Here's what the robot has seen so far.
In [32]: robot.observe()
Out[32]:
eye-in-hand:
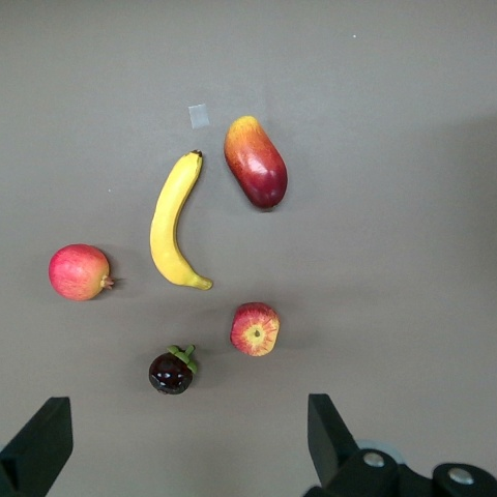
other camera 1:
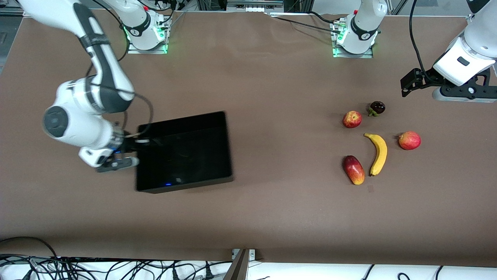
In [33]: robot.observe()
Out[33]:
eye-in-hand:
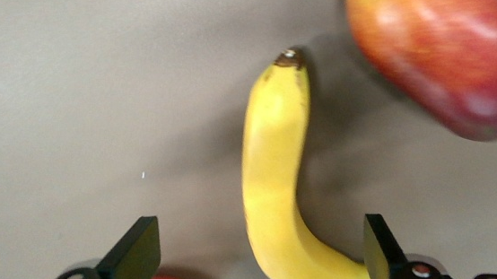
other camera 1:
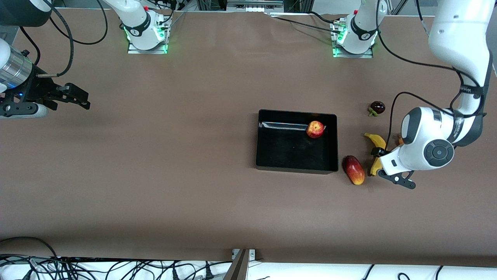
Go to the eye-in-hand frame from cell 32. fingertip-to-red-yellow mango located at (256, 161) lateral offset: Right by 0.06 m
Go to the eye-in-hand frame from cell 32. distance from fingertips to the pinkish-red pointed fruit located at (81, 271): 0.40 m
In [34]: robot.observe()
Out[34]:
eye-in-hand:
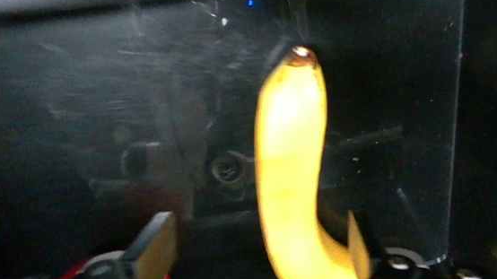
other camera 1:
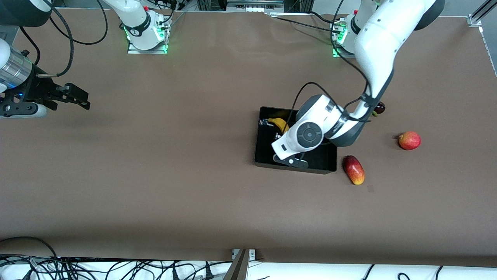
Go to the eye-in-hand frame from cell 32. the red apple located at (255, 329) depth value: 0.52 m
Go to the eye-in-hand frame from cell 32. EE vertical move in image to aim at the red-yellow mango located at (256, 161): Up
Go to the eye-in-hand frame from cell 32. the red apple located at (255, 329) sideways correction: Right by 0.06 m
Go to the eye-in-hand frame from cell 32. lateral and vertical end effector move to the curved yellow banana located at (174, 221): Left by 0.05 m / up by 0.07 m
